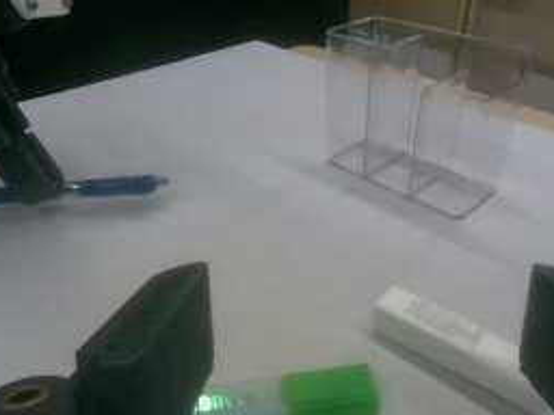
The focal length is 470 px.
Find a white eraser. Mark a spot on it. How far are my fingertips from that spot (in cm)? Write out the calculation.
Where the fingertips would meet: pixel (361, 287), depth ~ 11.2 cm
White eraser: pixel (455, 329), depth ~ 21.9 cm
Forward = object depth - fingertip depth = 21.9 - 11.2 = 10.7 cm
Right of the fingertips ~ 5.3 cm
Down from the fingertips ~ 2.6 cm
Distance = sqrt(forward**2 + right**2 + down**2) = sqrt(10.7**2 + 5.3**2 + 2.6**2) = 12.2 cm
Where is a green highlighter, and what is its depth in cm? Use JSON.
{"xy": [284, 398], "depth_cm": 19.9}
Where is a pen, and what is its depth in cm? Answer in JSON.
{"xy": [98, 186], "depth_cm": 32.7}
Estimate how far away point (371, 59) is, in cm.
30.9
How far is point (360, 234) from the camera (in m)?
0.314
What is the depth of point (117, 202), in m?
0.341
